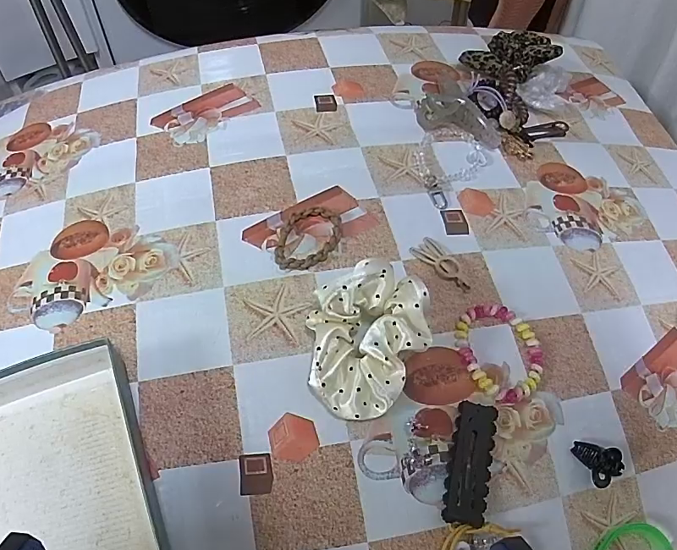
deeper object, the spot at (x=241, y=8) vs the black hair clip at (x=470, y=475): the spot at (x=241, y=8)
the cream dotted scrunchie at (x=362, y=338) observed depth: 32.6 centimeters
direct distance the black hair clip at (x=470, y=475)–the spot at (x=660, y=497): 15.6 centimeters
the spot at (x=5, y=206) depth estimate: 42.1 centimeters
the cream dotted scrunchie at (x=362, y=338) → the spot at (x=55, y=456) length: 21.7 centimeters
